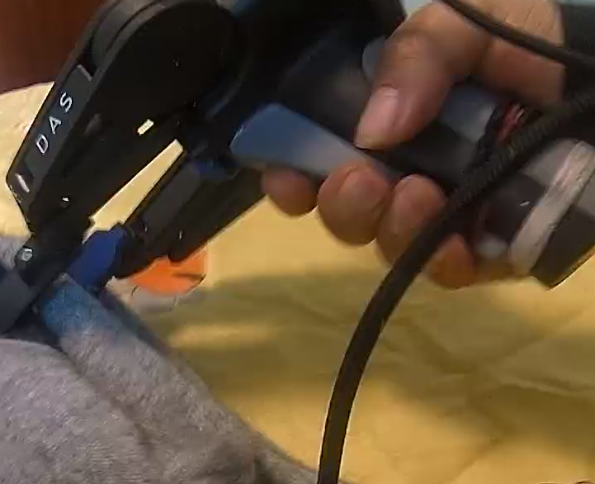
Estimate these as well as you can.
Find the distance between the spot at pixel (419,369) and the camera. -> 23.3 cm.
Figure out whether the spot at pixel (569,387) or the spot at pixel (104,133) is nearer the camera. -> The spot at pixel (104,133).
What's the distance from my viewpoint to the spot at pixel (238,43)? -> 15.9 cm.
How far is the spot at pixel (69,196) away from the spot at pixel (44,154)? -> 1.7 cm.
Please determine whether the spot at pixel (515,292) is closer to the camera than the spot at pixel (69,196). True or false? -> False.
